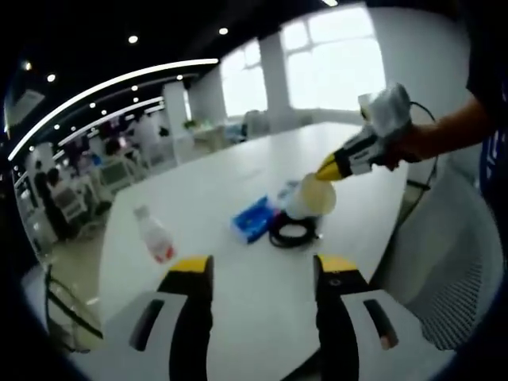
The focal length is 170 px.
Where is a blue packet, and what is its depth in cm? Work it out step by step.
Pixel: (251, 224)
Edges: (246, 208), (264, 233)
Apparent size = √((264 − 246)² + (233 − 208)²) = 31 px
True size ≈ 7.7 cm
Depth = focal length × true size ÷ apparent size = 170 × 7.7 ÷ 31 = 42.2 cm
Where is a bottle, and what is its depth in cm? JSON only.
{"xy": [157, 240], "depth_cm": 24.3}
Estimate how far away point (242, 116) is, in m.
4.092
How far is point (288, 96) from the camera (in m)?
2.796
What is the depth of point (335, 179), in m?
0.249
